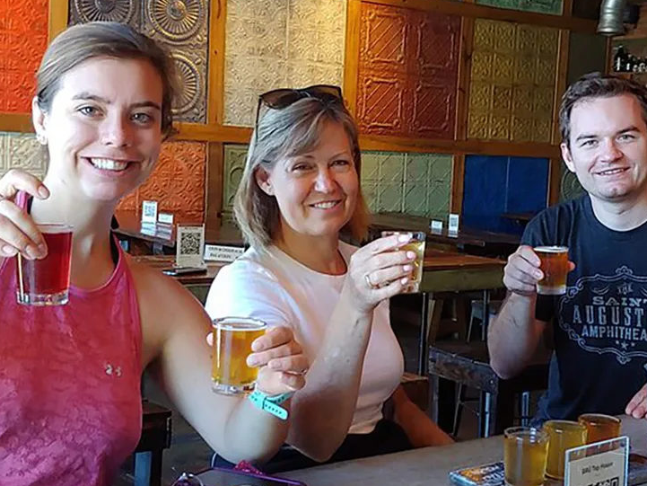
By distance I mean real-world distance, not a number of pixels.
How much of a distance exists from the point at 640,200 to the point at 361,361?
3.80 ft

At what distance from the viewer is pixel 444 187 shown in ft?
28.8

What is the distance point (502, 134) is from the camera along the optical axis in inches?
357

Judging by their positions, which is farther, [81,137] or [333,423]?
[333,423]

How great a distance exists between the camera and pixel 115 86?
5.49 feet

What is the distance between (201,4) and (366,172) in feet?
6.80

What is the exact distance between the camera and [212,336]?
1.59 meters

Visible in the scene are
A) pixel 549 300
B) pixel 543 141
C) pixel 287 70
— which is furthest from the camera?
pixel 543 141

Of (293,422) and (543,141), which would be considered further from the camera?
(543,141)

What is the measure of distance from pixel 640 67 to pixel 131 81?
26.7 feet

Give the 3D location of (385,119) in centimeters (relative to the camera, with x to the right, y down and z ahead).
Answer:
(54, -107, 829)

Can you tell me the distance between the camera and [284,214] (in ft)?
7.52

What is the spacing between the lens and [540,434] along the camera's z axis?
5.39 feet

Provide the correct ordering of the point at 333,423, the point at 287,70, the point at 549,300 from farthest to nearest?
1. the point at 287,70
2. the point at 549,300
3. the point at 333,423

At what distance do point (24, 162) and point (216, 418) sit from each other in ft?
17.2

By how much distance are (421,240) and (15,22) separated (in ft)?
18.0

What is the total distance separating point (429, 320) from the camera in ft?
17.6

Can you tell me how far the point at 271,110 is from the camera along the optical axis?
2294mm

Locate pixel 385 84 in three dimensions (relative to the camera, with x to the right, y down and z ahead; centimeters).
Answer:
(53, -137, 825)

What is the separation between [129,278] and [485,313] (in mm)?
3653

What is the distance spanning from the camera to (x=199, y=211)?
748cm

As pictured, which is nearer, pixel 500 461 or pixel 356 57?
pixel 500 461

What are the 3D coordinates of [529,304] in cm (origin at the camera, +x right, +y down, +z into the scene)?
(56, 16, 259)
